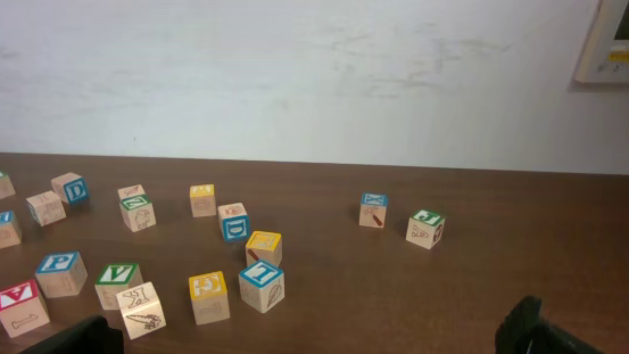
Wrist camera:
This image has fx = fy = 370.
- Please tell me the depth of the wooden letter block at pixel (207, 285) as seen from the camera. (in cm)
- ~32.9 cm
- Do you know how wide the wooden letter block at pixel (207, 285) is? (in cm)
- ~3.1 cm
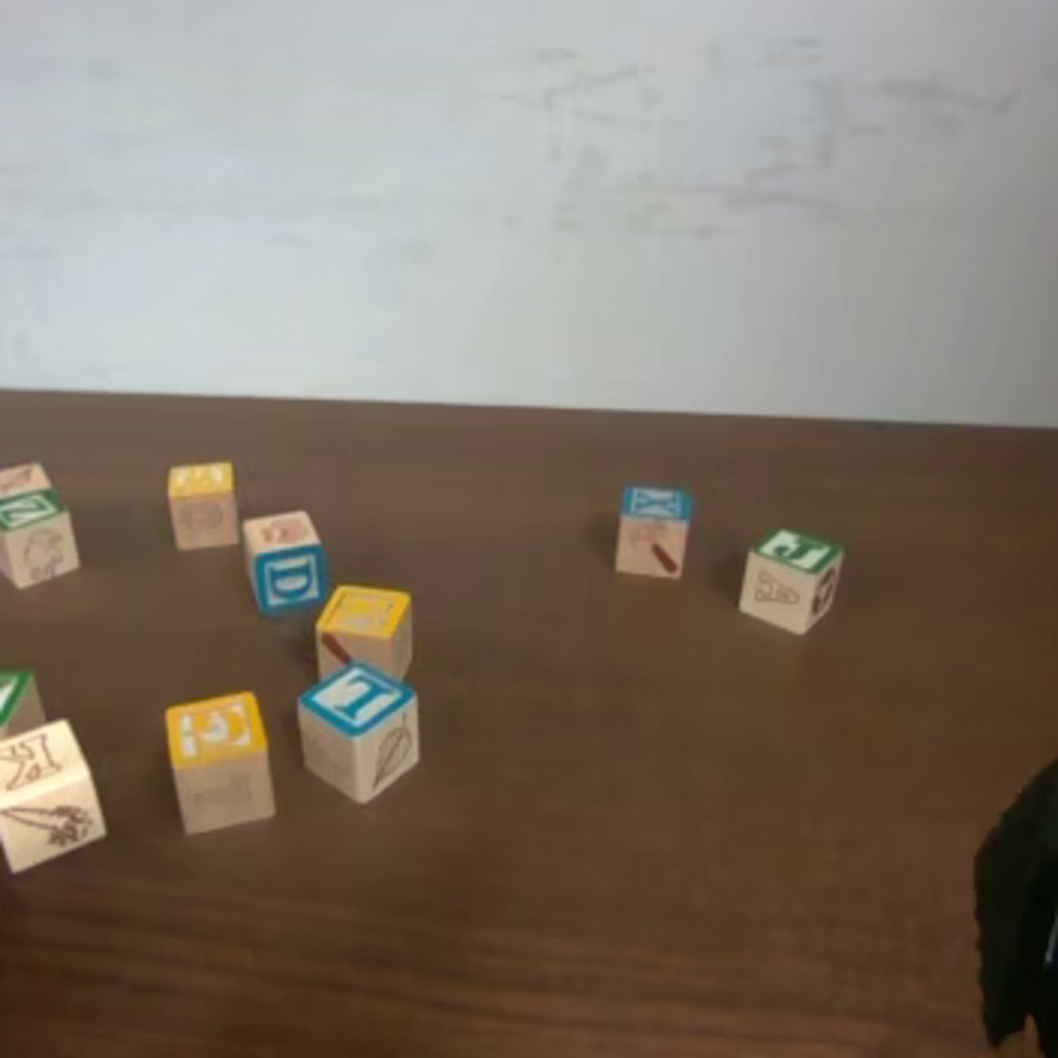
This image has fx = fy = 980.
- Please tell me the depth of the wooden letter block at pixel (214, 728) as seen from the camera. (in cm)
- ~32.9 cm
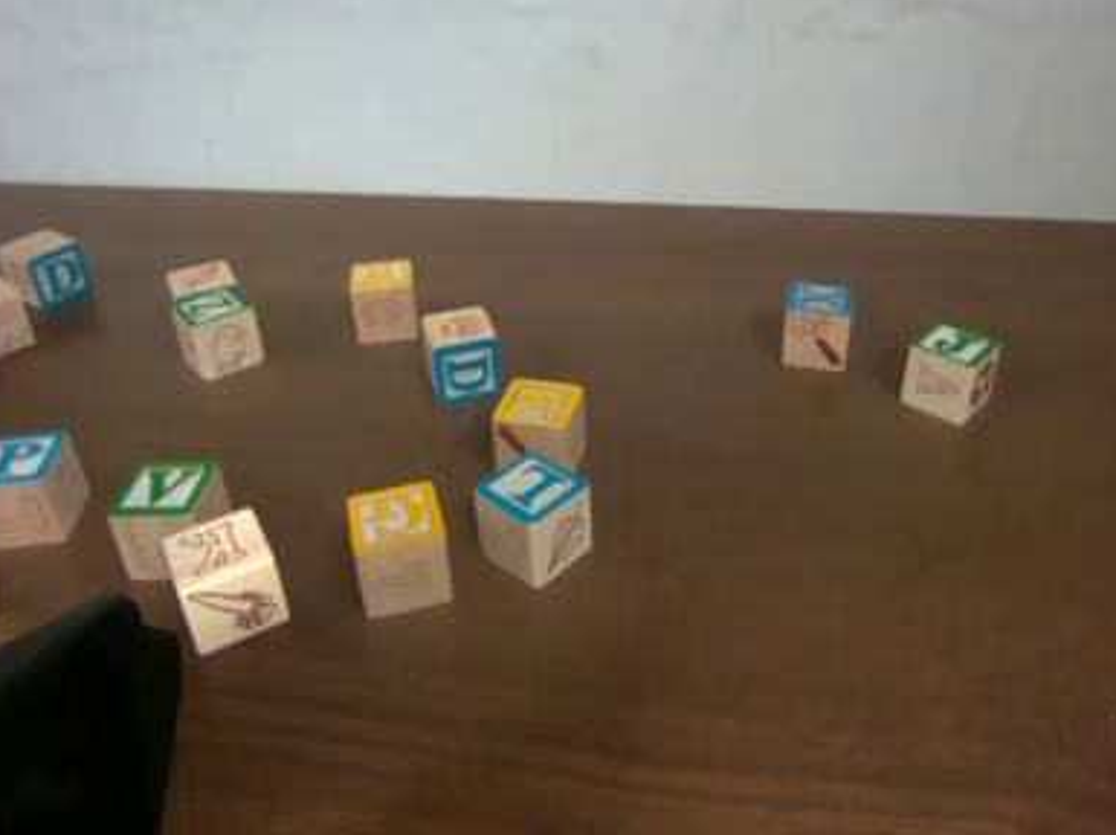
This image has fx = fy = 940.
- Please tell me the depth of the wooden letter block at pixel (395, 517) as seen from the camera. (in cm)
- ~32.8 cm
